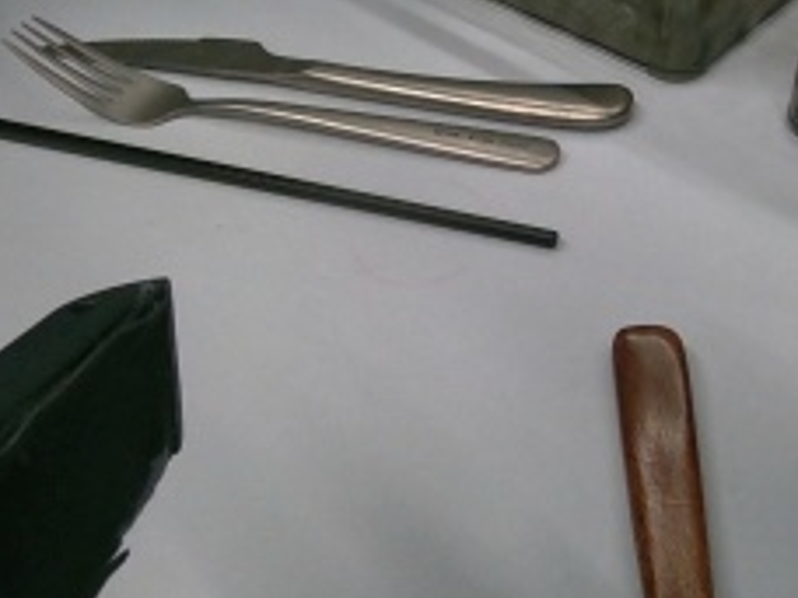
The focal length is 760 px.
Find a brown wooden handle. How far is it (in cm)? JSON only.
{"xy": [656, 417], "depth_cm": 15.7}
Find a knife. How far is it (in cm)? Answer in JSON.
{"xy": [544, 103], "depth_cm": 23.0}
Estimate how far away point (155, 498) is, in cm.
16.6
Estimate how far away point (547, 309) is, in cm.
18.5
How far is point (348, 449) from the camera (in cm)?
16.8
